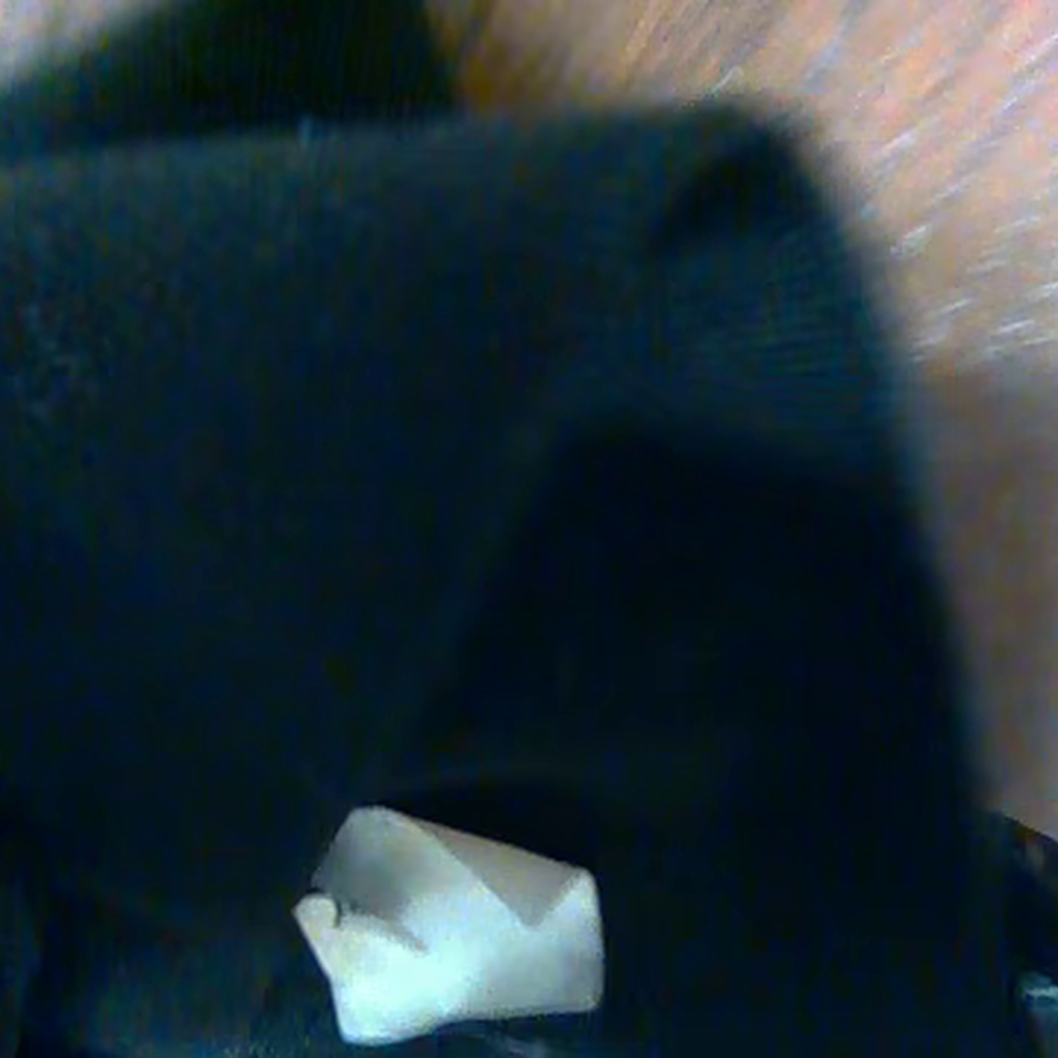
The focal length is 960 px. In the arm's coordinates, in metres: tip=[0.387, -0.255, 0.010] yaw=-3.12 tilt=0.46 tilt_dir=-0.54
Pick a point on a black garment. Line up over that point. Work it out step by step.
Black garment: pixel (221, 486)
Going straight down, the gripper lands at: (482, 866)
Offset right in the image ≈ -0.023 m
Offset up in the image ≈ 0.039 m
Image right, in the arm's axes = (cos(yaw), sin(yaw)) = (cos(-3.12), sin(-3.12)) = (-1.000, -0.022)
Image up, in the arm's axes = (-sin(yaw), cos(yaw)) = (0.022, -1.000)
Move = offset right × image right + offset up × image up = -0.023 × (-1.000, -0.022) + 0.039 × (0.022, -1.000) = (0.024, -0.038) m
Target = tip + move = (0.387, -0.255) + (0.024, -0.038) = (0.411, -0.293) m
Length of the move = √(0.024² + (-0.038)²) = 0.045 m
Lined up before the move (within 0.02 m)? 0.045 ≥ 0.02, so no
